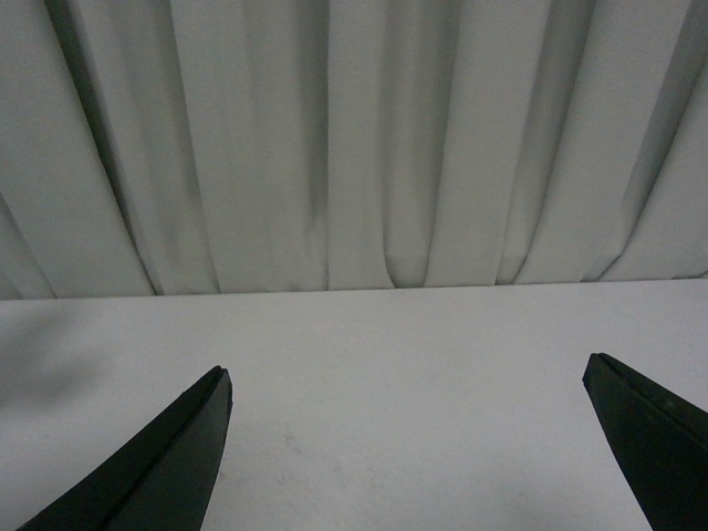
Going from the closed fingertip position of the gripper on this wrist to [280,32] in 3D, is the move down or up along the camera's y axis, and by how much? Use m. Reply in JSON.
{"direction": "up", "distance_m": 0.250}

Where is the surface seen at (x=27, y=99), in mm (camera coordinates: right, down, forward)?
(-334, -175, 445)

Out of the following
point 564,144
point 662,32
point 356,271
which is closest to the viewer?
point 662,32

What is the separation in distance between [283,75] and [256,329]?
0.293m

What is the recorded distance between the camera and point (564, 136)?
0.478 m

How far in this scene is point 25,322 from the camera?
56.4cm

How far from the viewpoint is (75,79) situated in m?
0.457

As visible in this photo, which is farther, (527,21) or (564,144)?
(564,144)

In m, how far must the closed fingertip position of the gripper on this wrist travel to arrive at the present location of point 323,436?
0.334

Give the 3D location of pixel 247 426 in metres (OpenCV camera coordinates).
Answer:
(-0.102, 0.148, 0.417)

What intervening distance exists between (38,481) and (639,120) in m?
0.666

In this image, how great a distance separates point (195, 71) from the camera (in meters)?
0.429

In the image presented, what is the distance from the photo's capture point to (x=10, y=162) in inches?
18.97

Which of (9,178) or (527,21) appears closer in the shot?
(527,21)

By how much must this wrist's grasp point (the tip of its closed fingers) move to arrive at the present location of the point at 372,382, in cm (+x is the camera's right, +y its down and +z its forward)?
(1.1, 9.5, 36.5)

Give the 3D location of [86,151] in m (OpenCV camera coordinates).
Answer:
(-0.294, -0.132, 0.480)

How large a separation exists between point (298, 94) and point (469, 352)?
33.9cm

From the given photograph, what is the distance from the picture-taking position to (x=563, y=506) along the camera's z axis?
0.343 metres

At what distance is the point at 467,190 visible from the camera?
1.665ft

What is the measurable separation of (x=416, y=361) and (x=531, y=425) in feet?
0.440

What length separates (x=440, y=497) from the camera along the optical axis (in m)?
0.352

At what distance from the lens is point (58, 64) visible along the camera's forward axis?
0.432 m

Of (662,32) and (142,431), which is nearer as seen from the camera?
(142,431)

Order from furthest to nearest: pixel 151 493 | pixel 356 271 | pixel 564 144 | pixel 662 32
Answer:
pixel 356 271 > pixel 564 144 > pixel 662 32 > pixel 151 493

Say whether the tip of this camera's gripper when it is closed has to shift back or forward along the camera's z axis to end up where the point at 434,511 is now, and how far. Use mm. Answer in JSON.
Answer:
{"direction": "forward", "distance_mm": 241}

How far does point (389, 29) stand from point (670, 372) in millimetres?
464

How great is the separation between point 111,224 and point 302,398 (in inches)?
12.71
